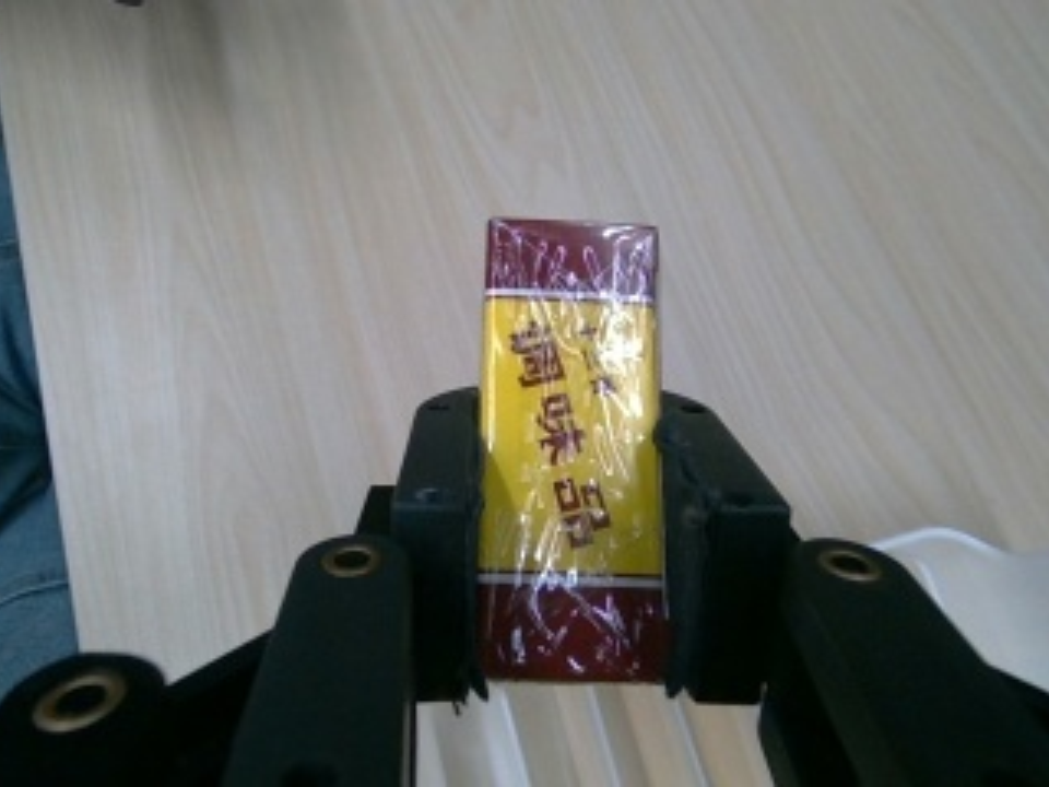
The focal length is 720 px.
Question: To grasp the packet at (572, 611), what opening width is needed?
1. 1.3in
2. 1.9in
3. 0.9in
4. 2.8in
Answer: 3

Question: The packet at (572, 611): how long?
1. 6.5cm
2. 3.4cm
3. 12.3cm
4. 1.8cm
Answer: 1

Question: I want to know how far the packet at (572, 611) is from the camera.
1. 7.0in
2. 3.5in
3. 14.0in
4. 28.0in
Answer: 2

